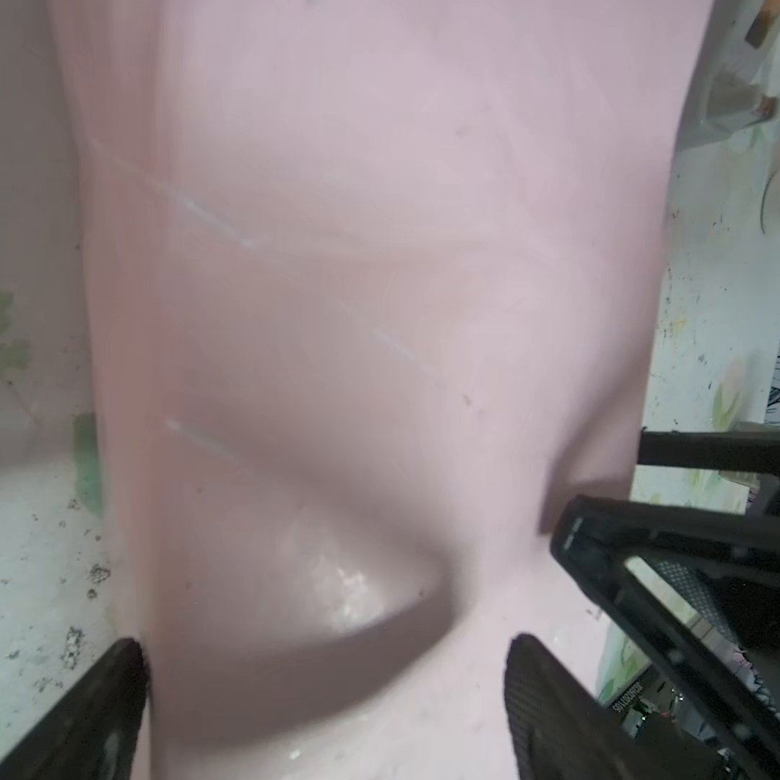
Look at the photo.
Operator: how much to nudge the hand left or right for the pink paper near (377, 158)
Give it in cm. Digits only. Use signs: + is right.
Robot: +0.7
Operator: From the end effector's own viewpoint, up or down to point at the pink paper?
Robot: up
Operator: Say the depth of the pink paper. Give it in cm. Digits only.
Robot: 6.5
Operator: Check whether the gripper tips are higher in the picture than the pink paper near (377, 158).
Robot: no
